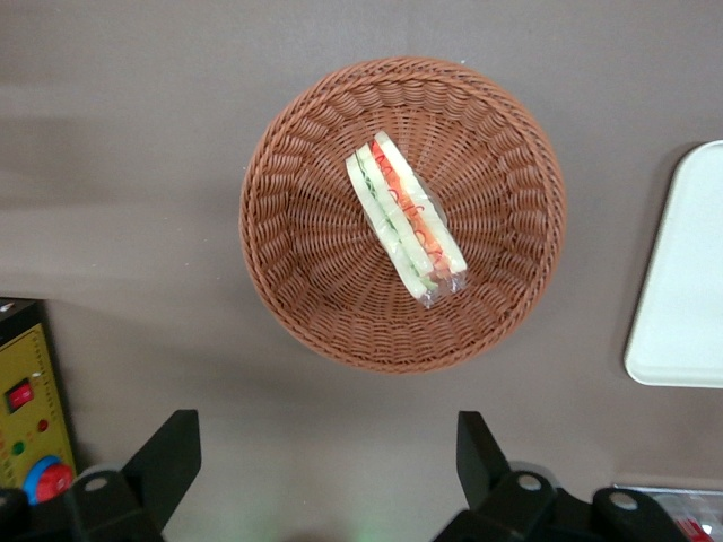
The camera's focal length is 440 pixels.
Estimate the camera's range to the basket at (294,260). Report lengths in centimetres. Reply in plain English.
The basket at (294,260) sits 45.4 centimetres from the camera.
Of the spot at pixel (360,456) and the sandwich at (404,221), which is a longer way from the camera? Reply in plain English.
Measured from the camera, the farther of the spot at pixel (360,456) and the sandwich at (404,221) is the spot at pixel (360,456).
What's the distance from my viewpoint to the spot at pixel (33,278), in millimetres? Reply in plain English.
The depth of the spot at pixel (33,278) is 488 millimetres.
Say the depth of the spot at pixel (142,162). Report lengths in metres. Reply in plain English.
Seen from the camera, the spot at pixel (142,162) lies at a depth of 0.437 metres.
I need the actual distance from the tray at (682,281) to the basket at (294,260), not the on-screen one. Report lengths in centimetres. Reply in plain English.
Measured in 3D, the distance from the tray at (682,281) to the basket at (294,260) is 40.7 centimetres.
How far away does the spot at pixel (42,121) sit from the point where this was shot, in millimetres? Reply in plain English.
The z-distance from the camera to the spot at pixel (42,121) is 427 millimetres.
